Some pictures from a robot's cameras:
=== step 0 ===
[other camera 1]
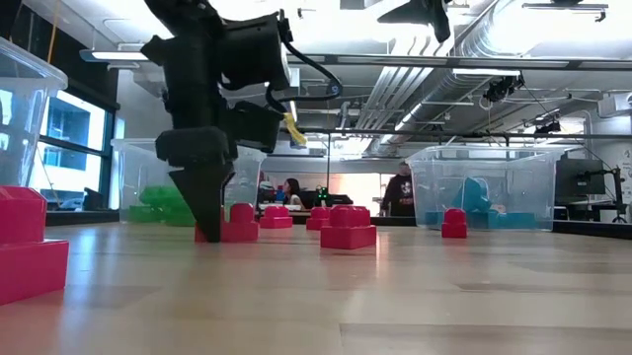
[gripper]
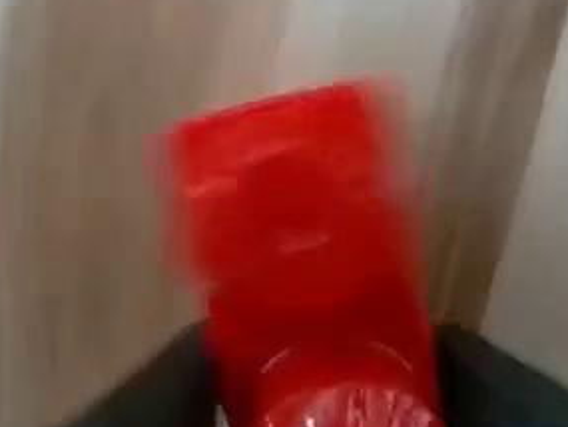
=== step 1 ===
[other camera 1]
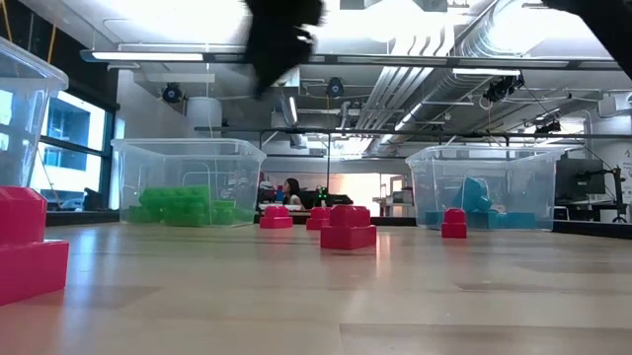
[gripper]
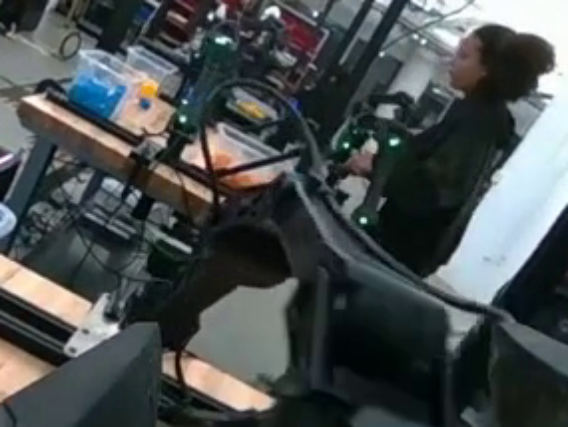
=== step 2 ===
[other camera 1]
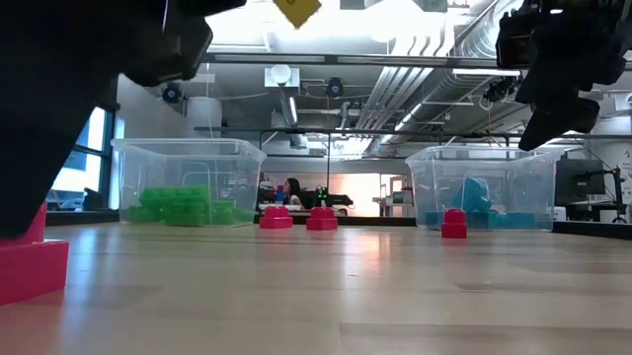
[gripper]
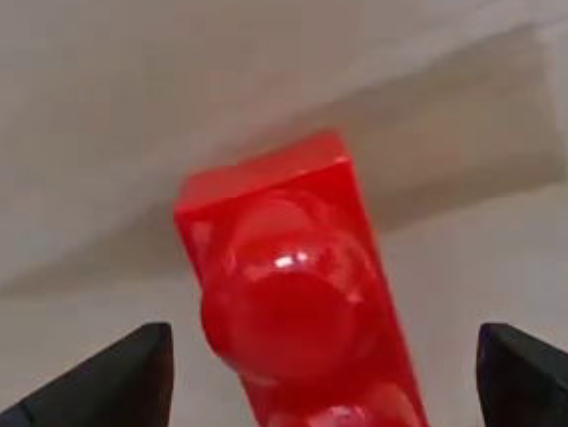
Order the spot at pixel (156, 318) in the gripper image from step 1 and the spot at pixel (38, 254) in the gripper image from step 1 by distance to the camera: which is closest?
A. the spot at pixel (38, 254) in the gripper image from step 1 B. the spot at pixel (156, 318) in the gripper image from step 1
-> B. the spot at pixel (156, 318) in the gripper image from step 1
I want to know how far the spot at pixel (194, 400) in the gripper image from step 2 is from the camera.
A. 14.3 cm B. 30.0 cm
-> A. 14.3 cm
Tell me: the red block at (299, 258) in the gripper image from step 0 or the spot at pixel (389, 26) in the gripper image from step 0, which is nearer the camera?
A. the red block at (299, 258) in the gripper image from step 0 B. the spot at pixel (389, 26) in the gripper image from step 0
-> A. the red block at (299, 258) in the gripper image from step 0
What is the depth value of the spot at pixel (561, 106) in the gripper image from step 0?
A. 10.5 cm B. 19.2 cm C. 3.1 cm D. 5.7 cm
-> A. 10.5 cm
